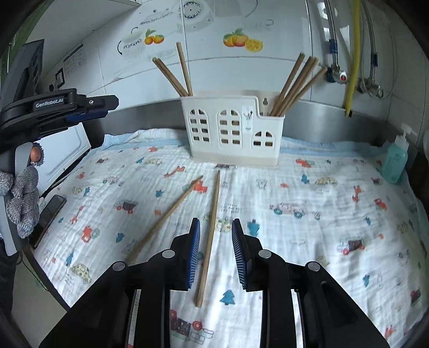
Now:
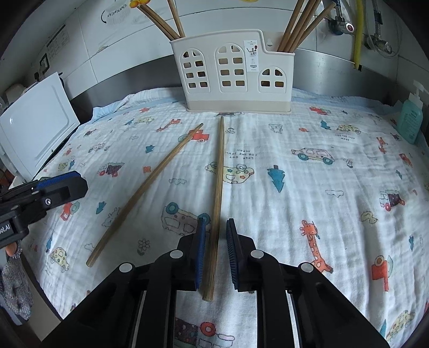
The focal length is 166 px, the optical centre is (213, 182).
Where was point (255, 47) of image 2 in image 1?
[250, 112]
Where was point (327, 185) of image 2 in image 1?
[292, 235]
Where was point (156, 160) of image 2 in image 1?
[165, 205]
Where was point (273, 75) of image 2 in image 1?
[264, 136]
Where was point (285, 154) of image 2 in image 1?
[263, 209]
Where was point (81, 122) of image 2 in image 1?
[92, 146]
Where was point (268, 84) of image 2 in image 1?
[259, 144]
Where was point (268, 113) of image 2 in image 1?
[257, 168]
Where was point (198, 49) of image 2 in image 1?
[203, 109]
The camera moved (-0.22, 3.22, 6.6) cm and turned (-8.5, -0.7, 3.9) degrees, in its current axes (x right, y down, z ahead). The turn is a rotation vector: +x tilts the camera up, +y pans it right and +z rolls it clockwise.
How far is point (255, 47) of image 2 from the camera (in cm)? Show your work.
In image 1: (250, 112)
Lens distortion: too large to triangulate
Depth by eye ≈ 16.9 cm
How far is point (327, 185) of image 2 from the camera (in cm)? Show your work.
In image 1: (292, 235)
Lens distortion: too large to triangulate
Depth by eye ≈ 13.9 cm
